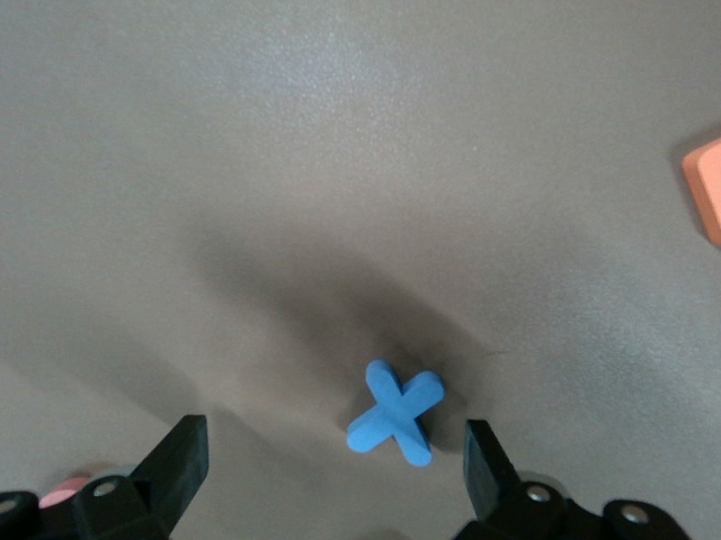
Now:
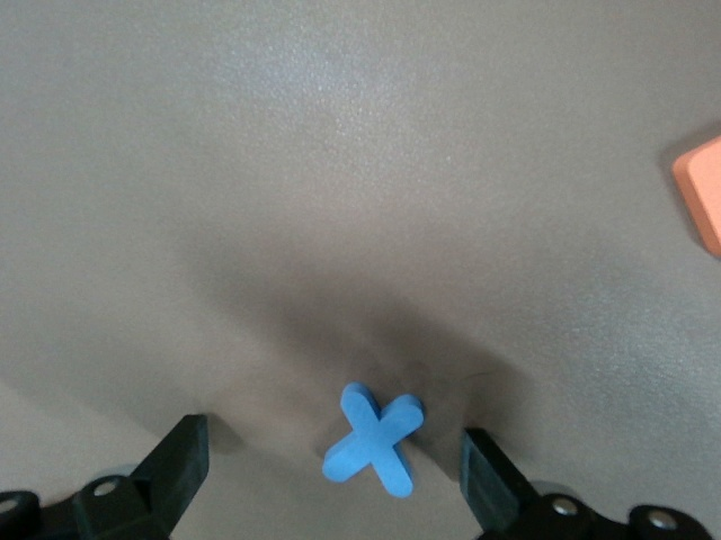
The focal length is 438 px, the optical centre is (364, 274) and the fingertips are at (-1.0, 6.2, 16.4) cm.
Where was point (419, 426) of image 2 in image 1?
[439, 400]
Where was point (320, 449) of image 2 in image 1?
[344, 422]
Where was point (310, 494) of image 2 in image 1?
[333, 464]
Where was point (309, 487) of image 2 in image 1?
[333, 458]
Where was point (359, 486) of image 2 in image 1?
[381, 456]
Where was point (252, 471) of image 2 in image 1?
[276, 444]
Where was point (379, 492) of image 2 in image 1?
[399, 461]
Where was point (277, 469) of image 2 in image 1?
[301, 441]
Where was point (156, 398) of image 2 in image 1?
[161, 382]
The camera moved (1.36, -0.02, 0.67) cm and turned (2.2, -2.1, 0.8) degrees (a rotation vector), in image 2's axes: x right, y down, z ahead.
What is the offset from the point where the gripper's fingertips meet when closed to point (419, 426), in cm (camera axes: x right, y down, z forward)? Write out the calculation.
Same point in image 1: (439, 400)
Lens distortion: small
With the camera's turn undone = (439, 400) rotated by (-2.2, 2.1, -0.8) degrees = (459, 418)
Parallax in x = 459 − 419 = 40 px
Pixels from centre = 459 − 364 = 95 px
Depth = (focal length × move right − pixels from centre × move ahead) ÷ parallax = (438 × 1.36 − 95 × 0.67) ÷ 40 = (595.68 − 63.65) ÷ 40 = 532.03 ÷ 40 = 13.3 cm
Right of the camera = (x − centre x) × depth ÷ focal length = (419 − 364) × 13.3 ÷ 438 = 1.7 cm
Down from the camera = (y − centre y) × depth ÷ focal length = (426 − 274) × 13.3 ÷ 438 = 4.6 cm
From the fingertips = (right, down, depth) − fingertips = (1.7, 4.6, 13.3) − (-1.0, 6.2, 16.4) = (2.7, -1.6, -3.1) cm
Between the fingers? no
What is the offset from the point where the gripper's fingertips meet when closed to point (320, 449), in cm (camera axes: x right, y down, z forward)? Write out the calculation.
Same point in image 1: (344, 422)
Lens distortion: small
With the camera's turn undone = (344, 422) rotated by (-2.2, 2.1, -0.8) degrees = (362, 441)
Parallax in x = 362 − 320 = 42 px
Pixels from centre = 362 − 364 = -2 px
Depth = (focal length × move right − pixels from centre × move ahead) ÷ parallax = (438 × 1.36 − (-2) × 0.67) ÷ 42 = (595.68 − (-1.34)) ÷ 42 = 597.02 ÷ 42 = 14.2 cm
Right of the camera = (x − centre x) × depth ÷ focal length = (320 − 364) × 14.2 ÷ 438 = -1.4 cm
Down from the camera = (y − centre y) × depth ÷ focal length = (449 − 274) × 14.2 ÷ 438 = 5.7 cm
From the fingertips = (right, down, depth) − fingertips = (-1.4, 5.7, 14.2) − (-1.0, 6.2, 16.4) = (-0.4, -0.5, -2.2) cm
Between the fingers? yes
